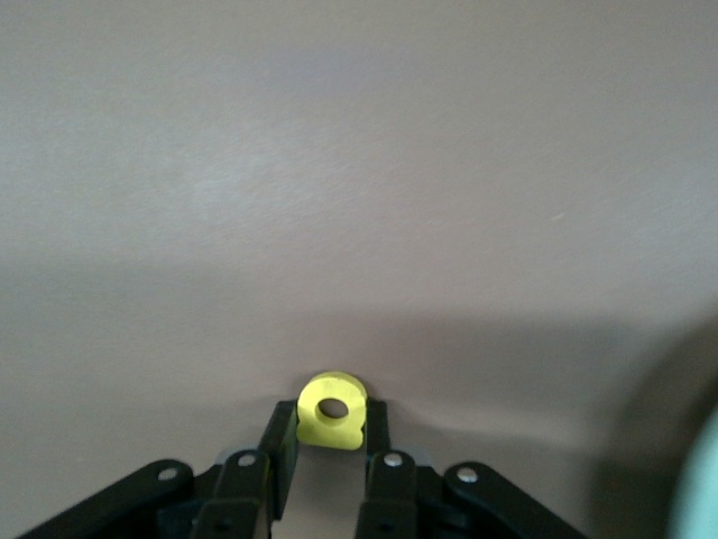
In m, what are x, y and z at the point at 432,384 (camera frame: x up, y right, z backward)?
(-0.042, 0.026, -0.162)

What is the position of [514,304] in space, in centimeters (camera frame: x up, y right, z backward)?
(-1.2, 5.6, -15.9)

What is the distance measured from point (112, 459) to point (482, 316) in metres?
0.16

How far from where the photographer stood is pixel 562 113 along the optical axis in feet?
0.51

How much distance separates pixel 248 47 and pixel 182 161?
50 mm

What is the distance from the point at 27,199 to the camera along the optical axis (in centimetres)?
17.2

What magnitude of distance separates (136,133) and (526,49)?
15.0 centimetres

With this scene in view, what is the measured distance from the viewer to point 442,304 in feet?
0.53

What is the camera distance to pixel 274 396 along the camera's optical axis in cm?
16.6

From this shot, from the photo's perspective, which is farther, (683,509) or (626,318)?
(626,318)

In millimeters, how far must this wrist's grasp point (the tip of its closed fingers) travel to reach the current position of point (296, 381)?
23

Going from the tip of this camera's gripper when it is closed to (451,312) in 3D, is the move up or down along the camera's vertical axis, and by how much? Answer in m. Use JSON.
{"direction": "up", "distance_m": 0.044}

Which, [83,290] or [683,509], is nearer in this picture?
[683,509]

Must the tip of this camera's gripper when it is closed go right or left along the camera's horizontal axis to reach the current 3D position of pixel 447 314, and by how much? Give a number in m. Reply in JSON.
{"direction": "right", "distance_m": 0.042}

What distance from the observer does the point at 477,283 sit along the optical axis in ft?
0.52

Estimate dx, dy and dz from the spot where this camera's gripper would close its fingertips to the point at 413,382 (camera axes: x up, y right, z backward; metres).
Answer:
(0.018, 0.030, 0.002)

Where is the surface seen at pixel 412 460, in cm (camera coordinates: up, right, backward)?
(-5.2, 1.4, -11.8)

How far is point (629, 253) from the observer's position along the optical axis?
0.508 feet

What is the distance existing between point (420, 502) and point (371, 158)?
11.3 centimetres

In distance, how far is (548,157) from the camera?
0.16 metres

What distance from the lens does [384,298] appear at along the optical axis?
0.532 ft

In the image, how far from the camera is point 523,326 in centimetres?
15.8

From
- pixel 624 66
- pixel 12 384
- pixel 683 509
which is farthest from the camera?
pixel 12 384

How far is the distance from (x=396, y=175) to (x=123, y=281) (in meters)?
0.11

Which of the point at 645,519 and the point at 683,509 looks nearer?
the point at 683,509

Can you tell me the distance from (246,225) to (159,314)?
49 millimetres

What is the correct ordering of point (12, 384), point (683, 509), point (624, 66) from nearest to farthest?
point (683, 509) → point (624, 66) → point (12, 384)
